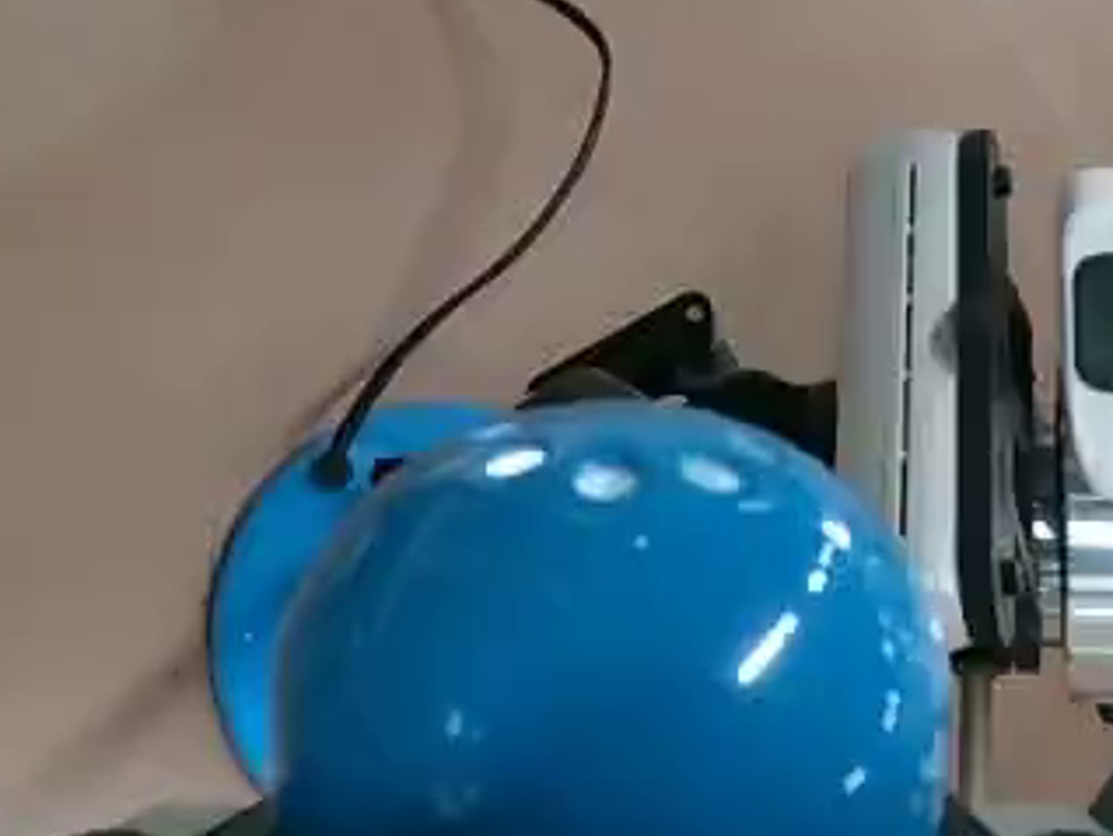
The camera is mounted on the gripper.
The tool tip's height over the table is 10.8 in.
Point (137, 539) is 0.0 in above the table.
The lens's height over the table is 16.5 in.
